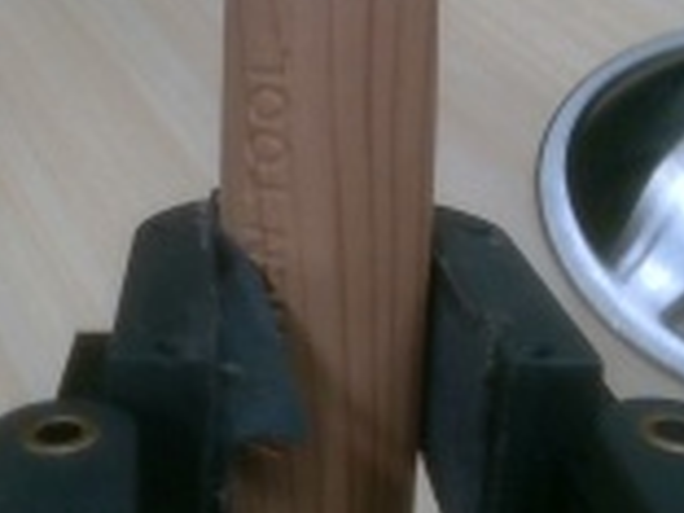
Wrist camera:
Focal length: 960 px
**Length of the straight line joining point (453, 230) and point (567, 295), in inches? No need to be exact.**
Somewhere around 7 inches.

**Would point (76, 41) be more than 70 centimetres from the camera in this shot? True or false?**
False.

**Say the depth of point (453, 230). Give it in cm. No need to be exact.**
About 9 centimetres.

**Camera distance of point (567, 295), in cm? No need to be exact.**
27 centimetres, roughly.

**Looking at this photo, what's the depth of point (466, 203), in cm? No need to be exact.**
29 centimetres, roughly.

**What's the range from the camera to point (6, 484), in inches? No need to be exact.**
Around 2 inches.

